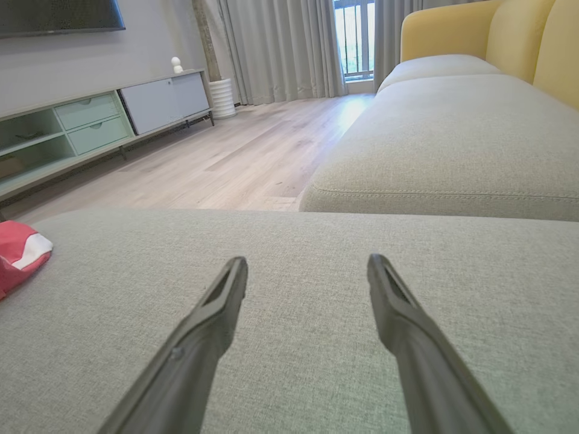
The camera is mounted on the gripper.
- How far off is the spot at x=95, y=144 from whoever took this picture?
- Somewhere near 1969 millimetres.
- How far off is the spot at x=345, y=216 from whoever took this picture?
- Somewhere near 342 millimetres.
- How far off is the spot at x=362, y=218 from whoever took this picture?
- Somewhere near 323 millimetres.
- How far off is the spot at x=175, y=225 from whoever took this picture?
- Somewhere near 378 millimetres.
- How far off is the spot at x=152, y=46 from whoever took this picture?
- Somewhere near 2719 millimetres.
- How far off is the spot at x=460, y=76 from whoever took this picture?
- Somewhere near 1157 millimetres.
